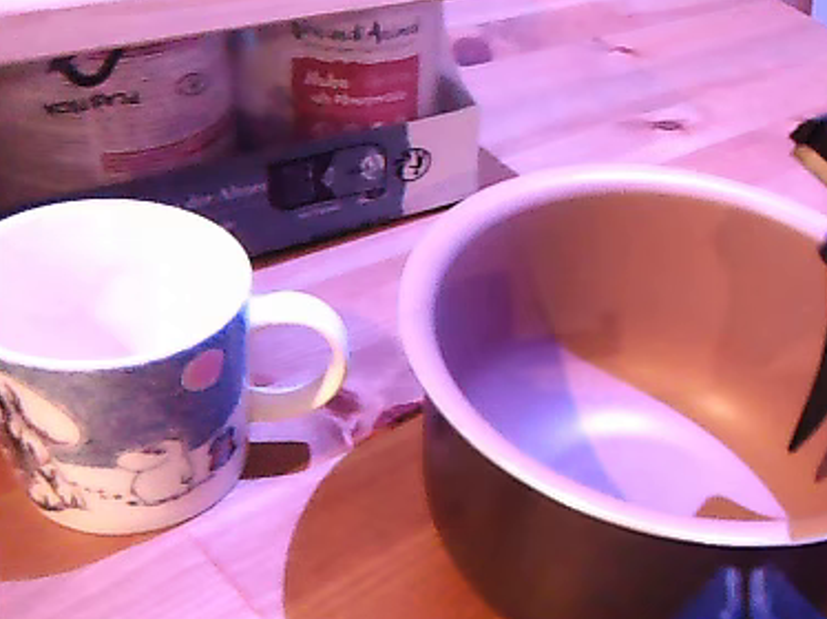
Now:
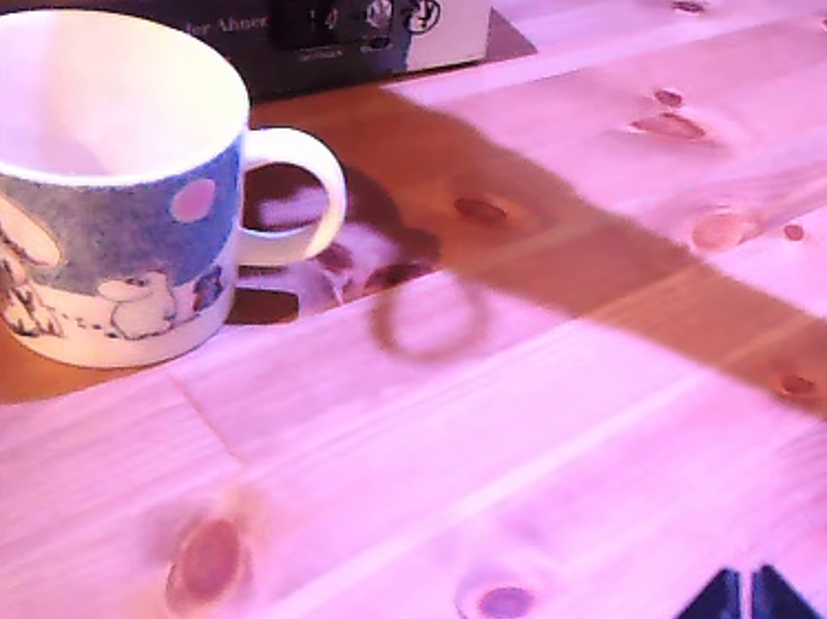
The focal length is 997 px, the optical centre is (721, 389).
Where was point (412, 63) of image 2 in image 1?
[407, 207]
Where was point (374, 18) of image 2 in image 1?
[369, 172]
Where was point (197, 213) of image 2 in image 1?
[208, 381]
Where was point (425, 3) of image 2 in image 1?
[416, 152]
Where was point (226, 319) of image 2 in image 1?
[241, 474]
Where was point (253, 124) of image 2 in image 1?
[256, 290]
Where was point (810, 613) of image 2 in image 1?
on the gripper
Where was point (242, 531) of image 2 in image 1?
out of view
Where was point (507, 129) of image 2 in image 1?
hidden
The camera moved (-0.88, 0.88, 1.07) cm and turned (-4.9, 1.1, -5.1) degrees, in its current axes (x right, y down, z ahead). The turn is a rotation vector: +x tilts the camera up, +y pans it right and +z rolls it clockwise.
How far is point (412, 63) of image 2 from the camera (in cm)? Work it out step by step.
In image 1: (407, 207)
Lens distortion: small
Corrected for the turn = (407, 207) rotated by (4.9, -1.1, 5.1) degrees = (401, 87)
Parallax in y = 87 - 63 = 24 px
Pixels from centre = 87 - 389 = -302 px
Depth = (focal length * move down - pixels from centre * move ahead) / parallax = (997 * 0.88 - (-302) * 1.07) / 24 = (877.36 - (-323.14)) / 24 = 1200.5 / 24 = 50.0 cm
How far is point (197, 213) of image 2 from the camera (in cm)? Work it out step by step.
In image 1: (208, 381)
Lens distortion: small
Corrected for the turn = (208, 381) rotated by (4.9, -1.1, 5.1) degrees = (187, 248)
Parallax in y = 248 - 213 = 35 px
Pixels from centre = 248 - 389 = -141 px
Depth = (focal length * move down - pixels from centre * move ahead) / parallax = (997 * 0.88 - (-141) * 1.07) / 35 = (877.36 - (-150.87)) / 35 = 1028.23 / 35 = 29.4 cm
